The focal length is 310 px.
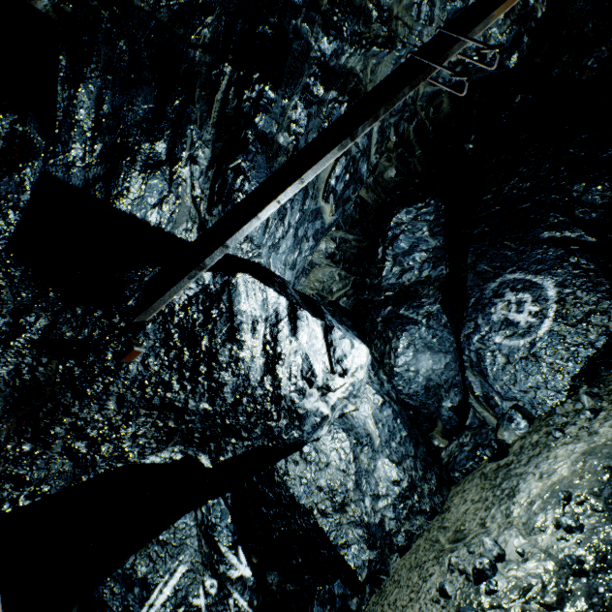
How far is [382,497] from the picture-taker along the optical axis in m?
6.48

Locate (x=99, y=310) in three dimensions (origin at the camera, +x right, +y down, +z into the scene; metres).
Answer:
(-1.44, 0.03, 2.15)

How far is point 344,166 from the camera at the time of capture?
5.59m

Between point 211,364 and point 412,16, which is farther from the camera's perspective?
point 412,16

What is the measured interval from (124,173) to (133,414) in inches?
83.2

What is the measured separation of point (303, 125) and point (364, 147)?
1.92m

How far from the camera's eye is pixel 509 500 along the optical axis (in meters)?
5.12

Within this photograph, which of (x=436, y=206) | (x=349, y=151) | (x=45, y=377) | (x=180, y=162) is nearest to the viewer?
(x=45, y=377)

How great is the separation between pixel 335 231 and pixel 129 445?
6.16 meters

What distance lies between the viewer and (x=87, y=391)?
2060 millimetres

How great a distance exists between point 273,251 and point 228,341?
2354mm

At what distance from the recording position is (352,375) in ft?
17.3

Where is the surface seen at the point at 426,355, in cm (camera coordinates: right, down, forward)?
(320, 132, 822)

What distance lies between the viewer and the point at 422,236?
863 cm

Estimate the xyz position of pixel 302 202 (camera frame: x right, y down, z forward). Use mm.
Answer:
(-55, -1678, 5042)

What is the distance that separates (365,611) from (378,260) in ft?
25.4

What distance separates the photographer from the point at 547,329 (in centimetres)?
694

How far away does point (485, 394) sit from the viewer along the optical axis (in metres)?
7.90

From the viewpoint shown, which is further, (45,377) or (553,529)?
(553,529)

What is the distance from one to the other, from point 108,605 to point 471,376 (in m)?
8.49

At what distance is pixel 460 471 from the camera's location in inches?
286

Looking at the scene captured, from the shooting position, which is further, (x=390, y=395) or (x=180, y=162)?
(x=390, y=395)

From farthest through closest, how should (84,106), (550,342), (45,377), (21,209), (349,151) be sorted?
1. (550,342)
2. (349,151)
3. (84,106)
4. (45,377)
5. (21,209)
